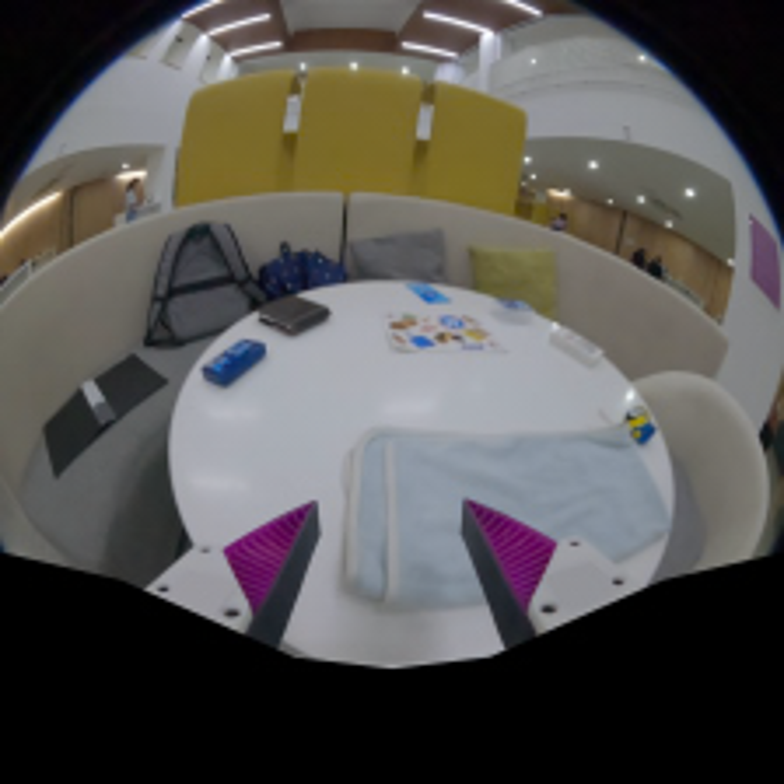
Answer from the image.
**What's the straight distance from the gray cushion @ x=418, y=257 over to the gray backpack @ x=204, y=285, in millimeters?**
851

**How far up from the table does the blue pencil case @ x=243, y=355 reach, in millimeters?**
24

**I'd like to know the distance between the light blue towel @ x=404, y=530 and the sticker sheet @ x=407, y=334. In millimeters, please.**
366

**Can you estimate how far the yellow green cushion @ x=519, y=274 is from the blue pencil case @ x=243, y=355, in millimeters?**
1180

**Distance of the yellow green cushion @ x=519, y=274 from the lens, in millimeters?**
1179

